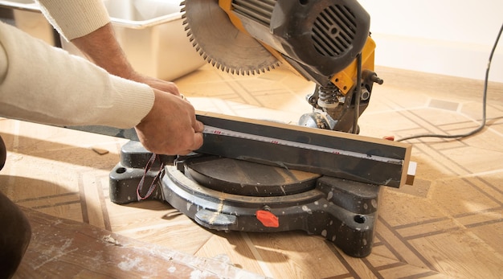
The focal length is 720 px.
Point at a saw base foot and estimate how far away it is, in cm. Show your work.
Position in the image: (262, 214)
Edge pixels: (110, 180), (375, 221)
Size in the image = sqrt((375 - 110)**2 + (221 - 180)**2) = 268 px
True size ~ 42.8 cm
Depth = focal length * true size / size in the image = 720 * 42.8 / 268 = 115.0 cm
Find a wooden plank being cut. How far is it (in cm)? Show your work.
Position in the image: (307, 149)
Edge pixels: (206, 131), (406, 166)
Size in the image = sqrt((406 - 206)**2 + (166 - 131)**2) = 203 px
True size ~ 33.3 cm
Depth = focal length * true size / size in the image = 720 * 33.3 / 203 = 118.1 cm
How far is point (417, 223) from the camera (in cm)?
123.9
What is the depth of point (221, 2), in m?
1.184
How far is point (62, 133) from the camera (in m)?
1.500
